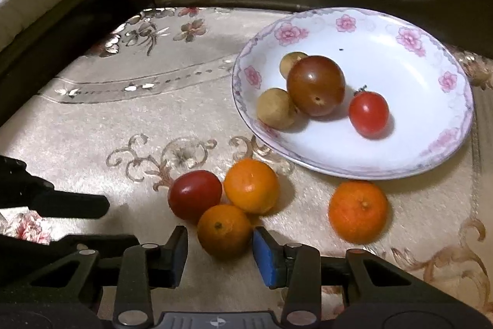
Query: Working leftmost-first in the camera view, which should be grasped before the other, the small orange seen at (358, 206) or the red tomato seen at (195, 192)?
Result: the red tomato
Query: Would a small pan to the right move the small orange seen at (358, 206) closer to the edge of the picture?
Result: no
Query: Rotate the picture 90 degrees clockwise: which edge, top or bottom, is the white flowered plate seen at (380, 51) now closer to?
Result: bottom
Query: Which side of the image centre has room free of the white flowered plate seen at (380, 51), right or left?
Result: left
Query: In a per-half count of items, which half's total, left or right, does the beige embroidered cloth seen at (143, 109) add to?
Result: left
